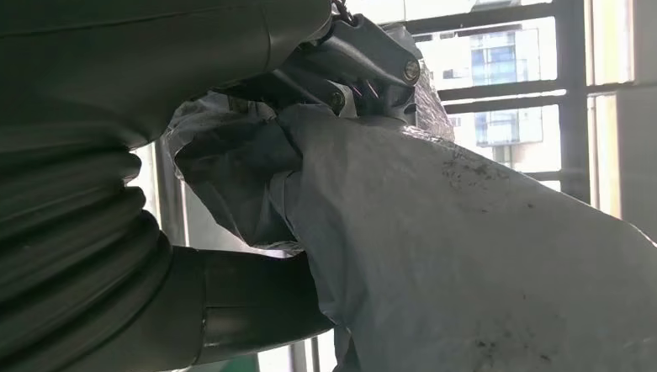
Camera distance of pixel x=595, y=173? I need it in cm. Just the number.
237
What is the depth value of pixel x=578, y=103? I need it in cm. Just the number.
234
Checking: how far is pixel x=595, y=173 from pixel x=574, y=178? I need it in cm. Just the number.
12
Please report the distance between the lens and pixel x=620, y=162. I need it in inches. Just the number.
91
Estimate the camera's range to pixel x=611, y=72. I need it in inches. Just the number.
89
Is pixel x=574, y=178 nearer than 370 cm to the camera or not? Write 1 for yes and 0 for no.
1
